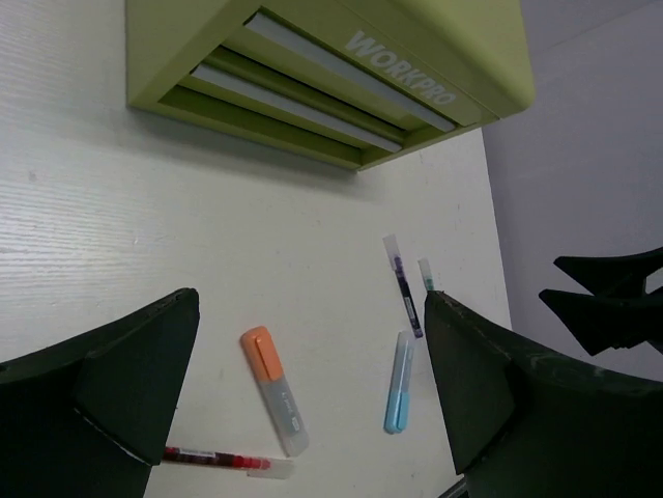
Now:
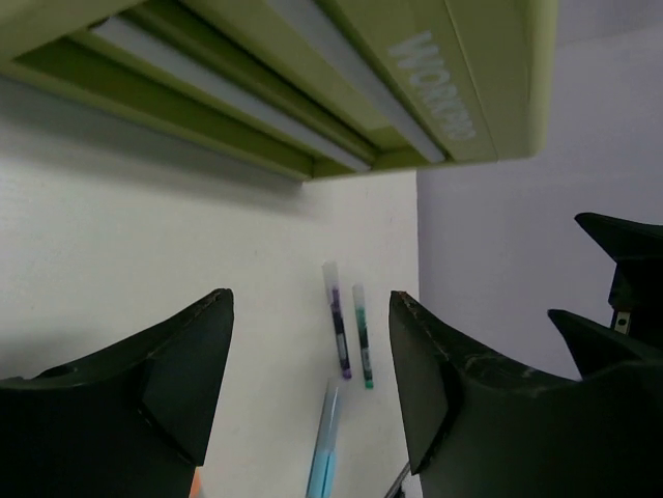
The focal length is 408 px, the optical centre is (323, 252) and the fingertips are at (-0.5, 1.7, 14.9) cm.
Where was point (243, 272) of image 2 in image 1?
[313, 245]
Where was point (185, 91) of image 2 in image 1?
[255, 109]
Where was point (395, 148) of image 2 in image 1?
[417, 128]
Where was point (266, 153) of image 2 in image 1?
[319, 148]
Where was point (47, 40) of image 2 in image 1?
[172, 86]
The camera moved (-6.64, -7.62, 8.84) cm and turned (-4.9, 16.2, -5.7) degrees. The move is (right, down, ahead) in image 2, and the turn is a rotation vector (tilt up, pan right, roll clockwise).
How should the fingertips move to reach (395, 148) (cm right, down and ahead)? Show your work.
In image 1: (417, 128)
Lens distortion: small
Without the rotation = (417, 128) rotated by (4.9, -16.2, 5.7) degrees = (315, 97)
Disparity in x = 315 - 395 = -80 px
Pixels from centre = 315 - 323 = -8 px
Depth = (focal length · move right - pixels from centre · move ahead) / disparity = (408 · (-6.64) - (-8) · 8.84) / (-80) = (-2709.12 - (-70.72)) / (-80) = -2638.4 / (-80) = 33.0 cm
Right of the camera = (x - centre x) · depth / focal length = (395 - 323) · 33.0 / 408 = 5.8 cm
Down from the camera = (y - centre y) · depth / focal length = (148 - 252) · 33.0 / 408 = -8.4 cm
From the fingertips = (right, down, depth) - fingertips = (5.8, -8.4, 33.0) - (-0.5, 1.7, 14.9) = (6.3, -10.1, 18.1) cm
Would closing now pinch that exact spot? no
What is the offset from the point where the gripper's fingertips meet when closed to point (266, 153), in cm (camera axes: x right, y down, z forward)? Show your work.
In image 1: (319, 148)
Lens distortion: small
Without the rotation = (319, 148) rotated by (4.9, -16.2, 5.7) degrees = (212, 99)
Disparity in x = 212 - 266 = -54 px
Pixels from centre = 212 - 323 = -111 px
Depth = (focal length · move right - pixels from centre · move ahead) / disparity = (408 · (-6.64) - (-111) · 8.84) / (-54) = (-2709.12 - (-981.24)) / (-54) = -1727.88 / (-54) = 32.0 cm
Right of the camera = (x - centre x) · depth / focal length = (266 - 323) · 32.0 / 408 = -4.5 cm
Down from the camera = (y - centre y) · depth / focal length = (153 - 252) · 32.0 / 408 = -7.8 cm
From the fingertips = (right, down, depth) - fingertips = (-4.5, -7.8, 32.0) - (-0.5, 1.7, 14.9) = (-4.0, -9.5, 17.1) cm
Would closing now pinch that exact spot? no
